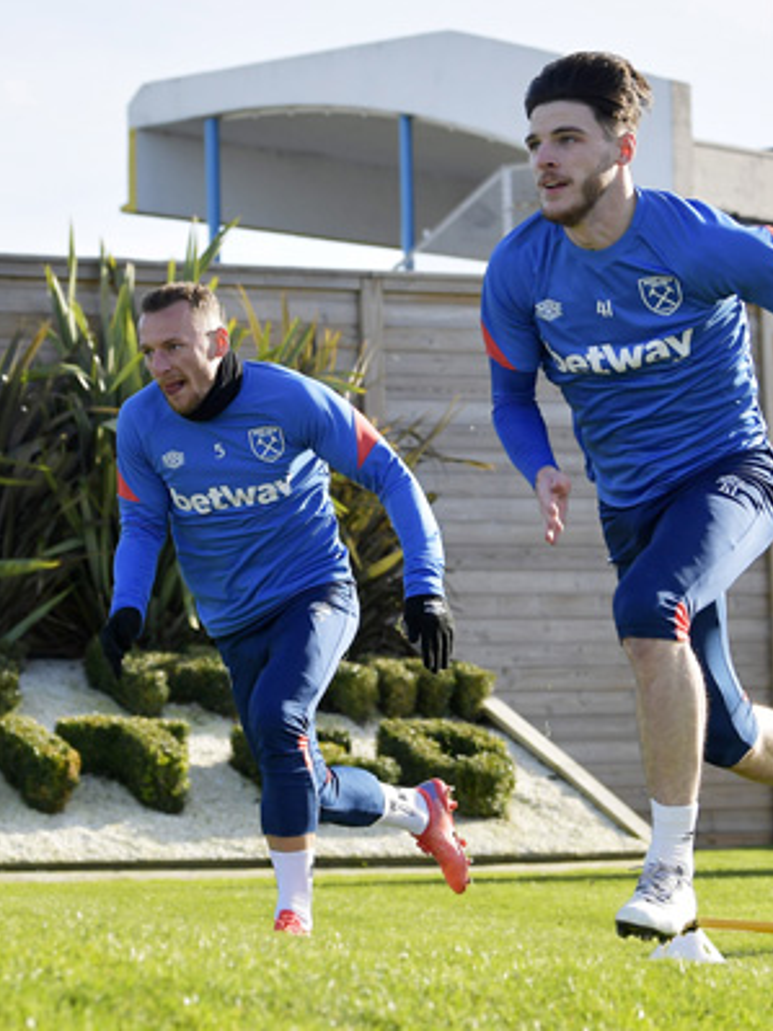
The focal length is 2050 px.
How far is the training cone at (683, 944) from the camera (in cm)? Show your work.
Edge pixels: (650, 956), (724, 956)
Real size ≈ 17.8 cm
Size in the image = 724 - 650 = 74 px
Depth = focal length · real size / size in the image = 2050 · 17.8 / 74 = 493.1 cm
